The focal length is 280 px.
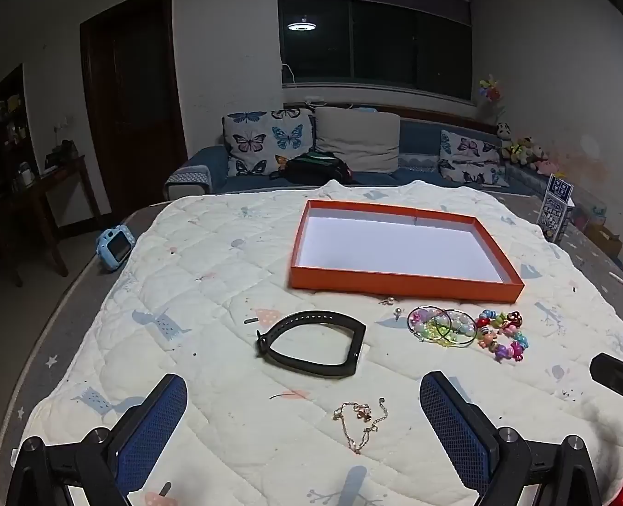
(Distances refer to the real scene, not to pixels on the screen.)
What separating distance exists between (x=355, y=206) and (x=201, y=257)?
0.844 feet

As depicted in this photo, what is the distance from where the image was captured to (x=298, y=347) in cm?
25.2

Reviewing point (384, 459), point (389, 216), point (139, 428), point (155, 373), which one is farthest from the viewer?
point (389, 216)

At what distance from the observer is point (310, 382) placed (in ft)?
0.72

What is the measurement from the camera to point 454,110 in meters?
2.46

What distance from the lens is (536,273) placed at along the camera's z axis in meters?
0.34

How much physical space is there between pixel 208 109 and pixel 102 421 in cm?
219.3

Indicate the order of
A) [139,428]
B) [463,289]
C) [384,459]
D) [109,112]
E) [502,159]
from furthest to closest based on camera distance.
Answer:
[502,159]
[109,112]
[463,289]
[384,459]
[139,428]

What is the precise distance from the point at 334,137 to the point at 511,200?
1.44m

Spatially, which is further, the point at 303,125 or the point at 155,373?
the point at 303,125

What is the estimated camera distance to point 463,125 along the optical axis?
216.3 cm

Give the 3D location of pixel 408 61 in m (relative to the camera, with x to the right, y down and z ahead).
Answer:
(1.003, -2.034, 2.318)

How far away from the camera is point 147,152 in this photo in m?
1.98

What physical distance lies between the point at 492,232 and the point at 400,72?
2.74 metres

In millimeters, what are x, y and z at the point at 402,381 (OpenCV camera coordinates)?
(80, 109, 217)

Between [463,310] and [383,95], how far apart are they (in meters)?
2.68

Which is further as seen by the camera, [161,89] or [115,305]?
[161,89]

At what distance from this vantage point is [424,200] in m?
0.55

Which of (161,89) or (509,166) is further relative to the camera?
(509,166)

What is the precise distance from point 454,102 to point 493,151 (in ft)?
2.91

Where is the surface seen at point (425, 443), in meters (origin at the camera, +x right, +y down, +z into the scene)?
(0.090, 0.141, 0.166)

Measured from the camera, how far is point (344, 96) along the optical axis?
233.7 cm

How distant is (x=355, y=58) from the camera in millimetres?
2291
